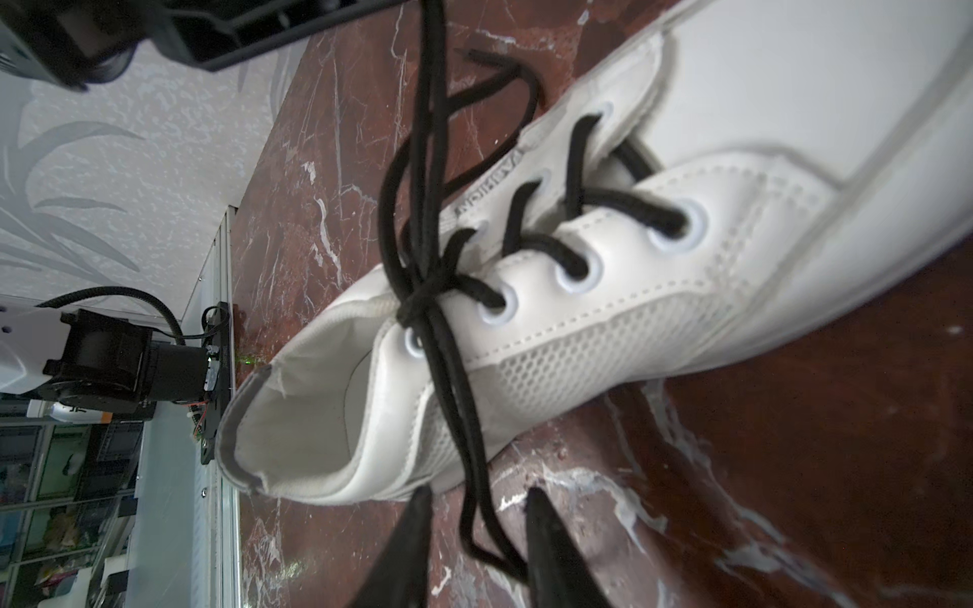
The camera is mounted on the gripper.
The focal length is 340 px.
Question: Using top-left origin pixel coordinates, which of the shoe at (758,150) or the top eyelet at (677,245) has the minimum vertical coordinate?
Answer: The shoe

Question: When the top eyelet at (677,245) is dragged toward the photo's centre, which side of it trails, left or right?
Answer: Right

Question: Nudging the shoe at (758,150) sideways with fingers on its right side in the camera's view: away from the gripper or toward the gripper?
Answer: Toward the gripper

